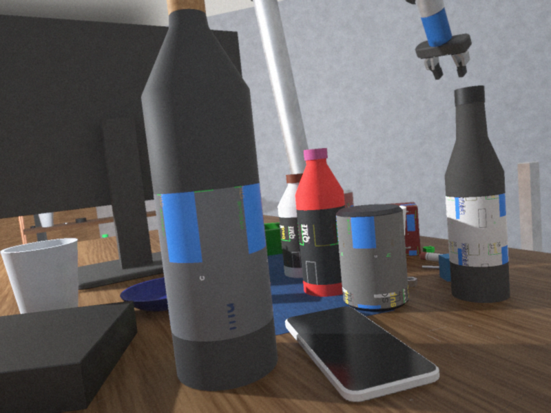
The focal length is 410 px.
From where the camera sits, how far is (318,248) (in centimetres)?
50.9

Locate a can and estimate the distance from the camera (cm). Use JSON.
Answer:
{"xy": [372, 257], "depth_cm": 43.7}

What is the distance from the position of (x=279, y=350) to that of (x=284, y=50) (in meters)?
0.754

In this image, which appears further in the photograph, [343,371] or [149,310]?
[149,310]

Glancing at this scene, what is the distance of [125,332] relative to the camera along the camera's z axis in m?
0.418

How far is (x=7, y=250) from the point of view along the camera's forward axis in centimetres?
50.2

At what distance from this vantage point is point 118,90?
754mm

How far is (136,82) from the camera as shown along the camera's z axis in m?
0.769

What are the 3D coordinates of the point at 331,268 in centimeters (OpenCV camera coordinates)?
(6.9, 7.6, 51.0)

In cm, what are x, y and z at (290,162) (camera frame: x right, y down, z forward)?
(3.5, -10.5, 98.5)

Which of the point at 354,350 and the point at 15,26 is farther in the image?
the point at 15,26

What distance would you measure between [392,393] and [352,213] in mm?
196

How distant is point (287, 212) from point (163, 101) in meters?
0.331

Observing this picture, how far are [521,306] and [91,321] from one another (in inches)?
17.01

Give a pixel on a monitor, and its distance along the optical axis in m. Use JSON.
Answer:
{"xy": [82, 128], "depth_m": 0.728}

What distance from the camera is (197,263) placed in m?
0.309

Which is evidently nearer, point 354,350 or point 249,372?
point 249,372

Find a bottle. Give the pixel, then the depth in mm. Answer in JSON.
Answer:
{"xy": [209, 207], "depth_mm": 305}

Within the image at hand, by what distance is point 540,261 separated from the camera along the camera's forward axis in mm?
571

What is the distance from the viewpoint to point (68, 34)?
0.712 meters
